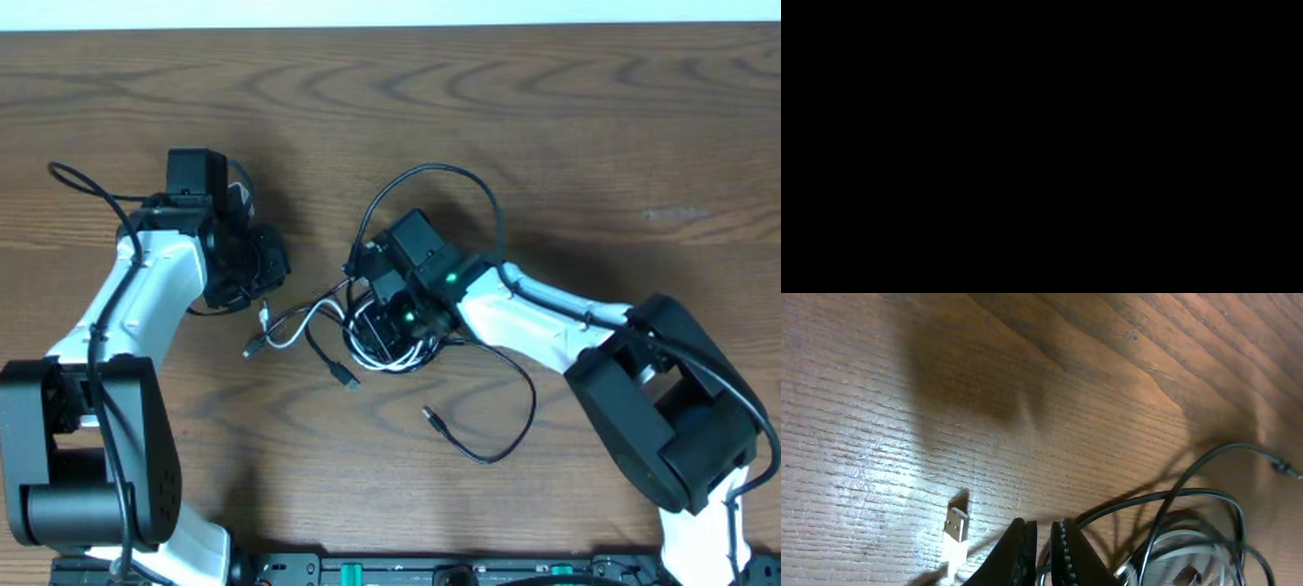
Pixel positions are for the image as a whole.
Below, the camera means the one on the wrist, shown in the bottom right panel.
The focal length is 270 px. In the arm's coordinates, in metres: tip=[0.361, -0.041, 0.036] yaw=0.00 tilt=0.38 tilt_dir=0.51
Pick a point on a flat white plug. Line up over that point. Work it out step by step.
Flat white plug: at (954, 523)
Going straight down, the gripper lands at: (1013, 482)
Error right in the image ≈ -0.030 m
Error up in the image ≈ -0.020 m
Image right, in the arm's axes = (cos(yaw), sin(yaw)) = (cos(0.00), sin(0.00)) = (1.000, 0.000)
Image up, in the arm's axes = (-sin(yaw), cos(yaw)) = (0.000, 1.000)
Move = error right × image right + error up × image up = -0.030 × (1.000, 0.000) + (-0.020) × (0.000, 1.000) = (-0.030, -0.020) m
Goal = tip + move = (0.361, -0.041) + (-0.030, -0.020) = (0.331, -0.061) m
Length of the move = √((-0.030)² + (-0.020)²) = 0.036 m
Lined up already (within 0.02 m)? 0.036 ≥ 0.02, so no
